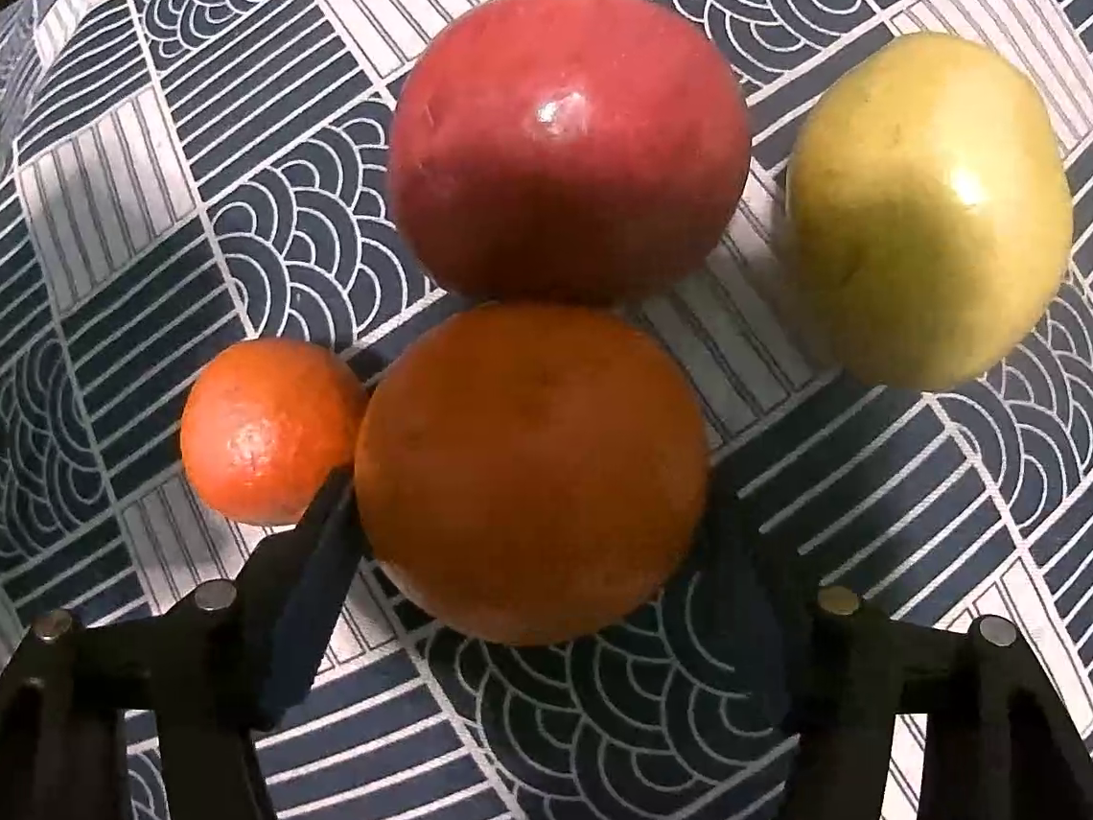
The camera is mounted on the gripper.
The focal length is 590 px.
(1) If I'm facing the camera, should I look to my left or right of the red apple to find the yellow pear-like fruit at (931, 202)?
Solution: left
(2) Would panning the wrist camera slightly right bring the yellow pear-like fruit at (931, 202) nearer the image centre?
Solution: yes
